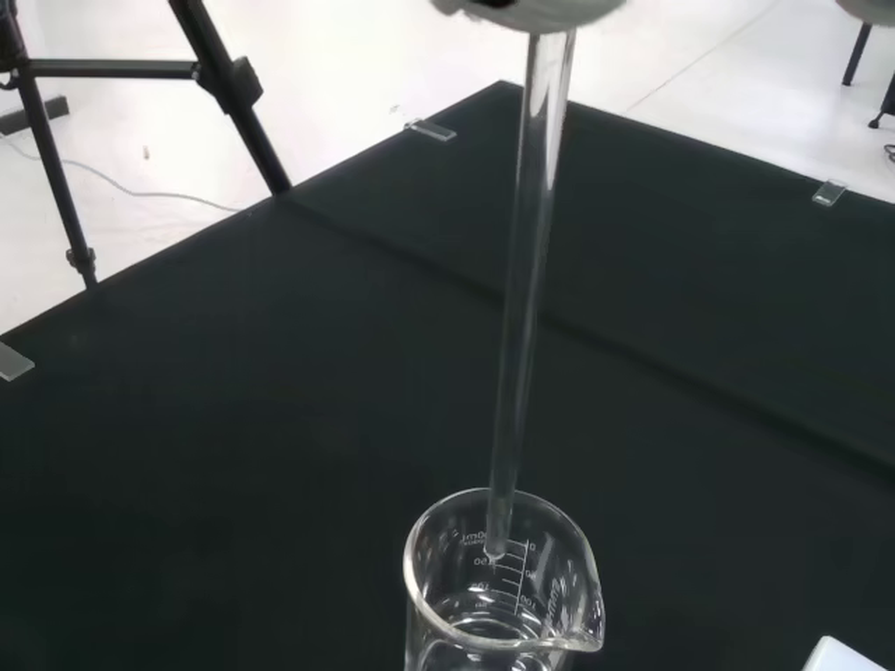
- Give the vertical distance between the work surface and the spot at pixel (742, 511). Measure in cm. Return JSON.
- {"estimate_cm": 0.0}
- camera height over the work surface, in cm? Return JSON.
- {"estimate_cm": 34.0}
